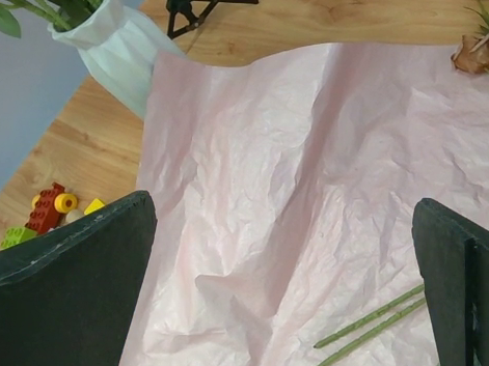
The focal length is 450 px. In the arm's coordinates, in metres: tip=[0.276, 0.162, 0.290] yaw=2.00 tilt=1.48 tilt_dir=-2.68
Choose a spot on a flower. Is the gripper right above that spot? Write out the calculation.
Flower: pixel (473, 60)
Spot straight below the gripper: (423, 347)
Error right in the image ≈ 0.094 m
Error up in the image ≈ 0.256 m
Image right, in the arm's axes = (cos(yaw), sin(yaw)) = (cos(2.00), sin(2.00)) = (-0.416, 0.909)
Image up, in the arm's axes = (-sin(yaw), cos(yaw)) = (-0.909, -0.416)
Move = error right × image right + error up × image up = 0.094 × (-0.416, 0.909) + 0.256 × (-0.909, -0.416) = (-0.272, -0.021) m
New position = tip + move = (0.276, 0.162) + (-0.272, -0.021) = (0.004, 0.141) m
Length of the move = √((-0.272)² + (-0.021)²) = 0.273 m
Lined up (within 0.02 m)? 0.273 ≥ 0.02, so no
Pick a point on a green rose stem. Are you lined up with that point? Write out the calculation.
Green rose stem: pixel (55, 19)
Spot straight below the gripper: (423, 347)
Error right in the image ≈ -0.226 m
Error up in the image ≈ 0.228 m
Image right, in the arm's axes = (cos(yaw), sin(yaw)) = (cos(2.00), sin(2.00)) = (-0.416, 0.909)
Image up, in the arm's axes = (-sin(yaw), cos(yaw)) = (-0.909, -0.416)
Move = error right × image right + error up × image up = -0.226 × (-0.416, 0.909) + 0.228 × (-0.909, -0.416) = (-0.113, -0.300) m
New position = tip + move = (0.276, 0.162) + (-0.113, -0.300) = (0.163, -0.138) m
Length of the move = √((-0.113)² + (-0.300)²) = 0.321 m
Lined up (within 0.02 m)? 0.321 ≥ 0.02, so no
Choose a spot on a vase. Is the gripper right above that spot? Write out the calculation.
Vase: pixel (118, 39)
Spot straight below the gripper: (423, 347)
Error right in the image ≈ -0.188 m
Error up in the image ≈ 0.224 m
Image right, in the arm's axes = (cos(yaw), sin(yaw)) = (cos(2.00), sin(2.00)) = (-0.416, 0.909)
Image up, in the arm's axes = (-sin(yaw), cos(yaw)) = (-0.909, -0.416)
Move = error right × image right + error up × image up = -0.188 × (-0.416, 0.909) + 0.224 × (-0.909, -0.416) = (-0.125, -0.264) m
New position = tip + move = (0.276, 0.162) + (-0.125, -0.264) = (0.151, -0.102) m
Length of the move = √((-0.125)² + (-0.264)²) = 0.292 m
Lined up (within 0.02 m)? 0.292 ≥ 0.02, so no
